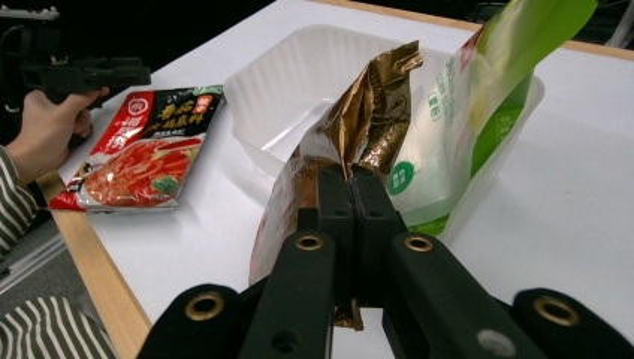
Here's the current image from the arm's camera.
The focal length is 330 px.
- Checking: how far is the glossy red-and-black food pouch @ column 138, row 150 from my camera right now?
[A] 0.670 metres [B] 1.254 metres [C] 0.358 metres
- [C]
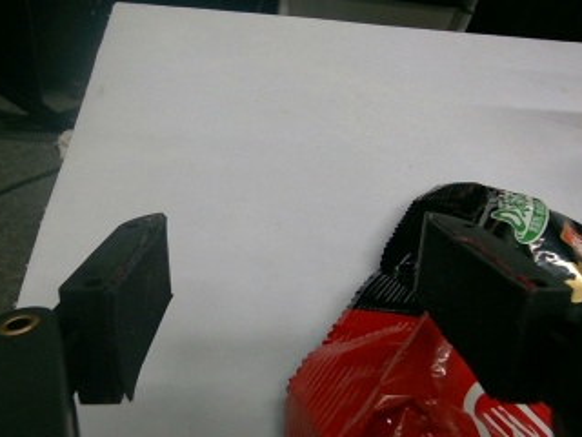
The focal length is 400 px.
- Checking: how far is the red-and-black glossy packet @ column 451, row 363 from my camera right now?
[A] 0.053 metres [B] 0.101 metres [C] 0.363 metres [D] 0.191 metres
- [B]
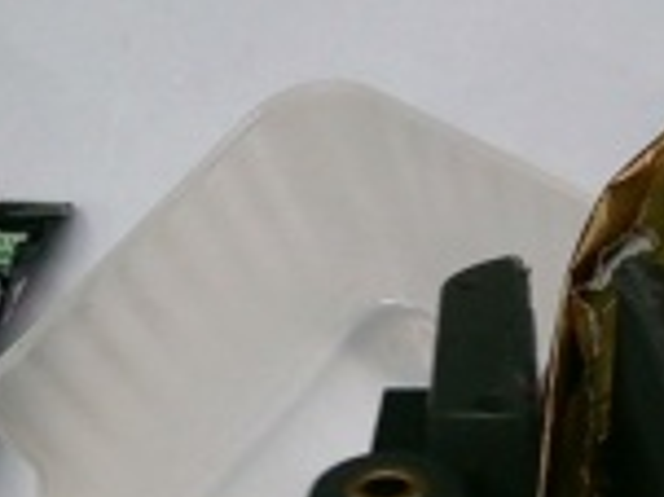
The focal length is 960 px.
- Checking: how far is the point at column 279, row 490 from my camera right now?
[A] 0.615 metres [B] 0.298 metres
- [B]
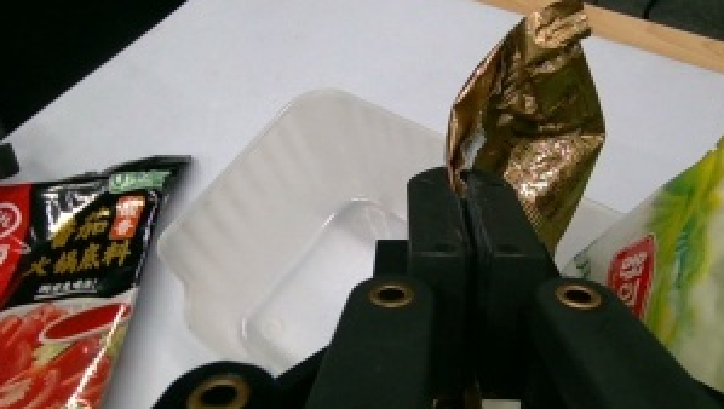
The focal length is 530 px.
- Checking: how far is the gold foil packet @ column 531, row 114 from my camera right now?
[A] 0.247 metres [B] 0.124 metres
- [B]
